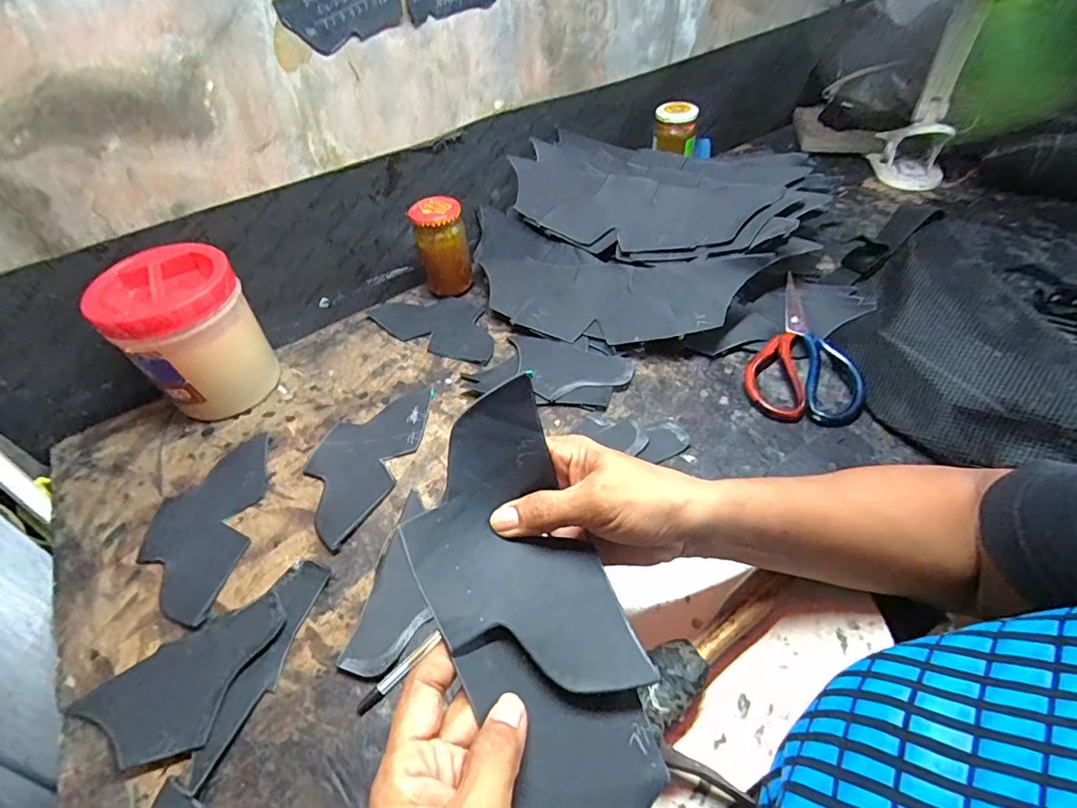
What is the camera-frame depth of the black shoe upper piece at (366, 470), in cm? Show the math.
Edges: (433, 390), (314, 524)
True span across the view ≈ 17.2 cm
Apparent span = √((433 - 314)² + (524 - 390)²) = 179 px
Focal length ≈ 520 px
Distance from the camera = focal length · true span / apparent span = 520 · 17.2 / 179 = 50.0 cm
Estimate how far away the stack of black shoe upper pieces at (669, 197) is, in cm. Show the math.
Edges: (509, 163), (831, 197)
True span across the view ≈ 37.5 cm
Apparent span = √((831 - 509)² + (197 - 163)²) = 324 px
Distance from the camera = focal length · true span / apparent span = 520 · 37.5 / 324 = 60.2 cm
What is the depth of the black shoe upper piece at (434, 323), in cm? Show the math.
Edges: (368, 313), (494, 342)
True span across the view ≈ 15.5 cm
Apparent span = √((494 - 368)² + (342 - 313)²) = 129 px
Distance from the camera = focal length · true span / apparent span = 520 · 15.5 / 129 = 62.5 cm
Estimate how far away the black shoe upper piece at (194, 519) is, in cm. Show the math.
Edges: (266, 433), (162, 612)
True span across the view ≈ 18.2 cm
Apparent span = √((266 - 162)² + (612 - 433)²) = 207 px
Distance from the camera = focal length · true span / apparent span = 520 · 18.2 / 207 = 45.7 cm
